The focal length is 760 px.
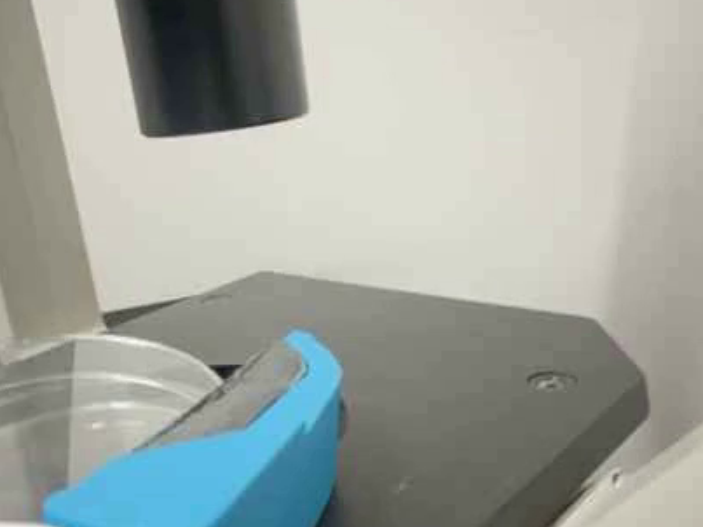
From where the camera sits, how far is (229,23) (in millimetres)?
169

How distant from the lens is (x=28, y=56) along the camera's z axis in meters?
0.276

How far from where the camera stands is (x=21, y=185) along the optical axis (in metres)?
0.280

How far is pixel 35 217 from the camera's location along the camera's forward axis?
0.286m

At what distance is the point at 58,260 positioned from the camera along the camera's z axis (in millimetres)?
294

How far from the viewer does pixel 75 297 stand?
300 millimetres
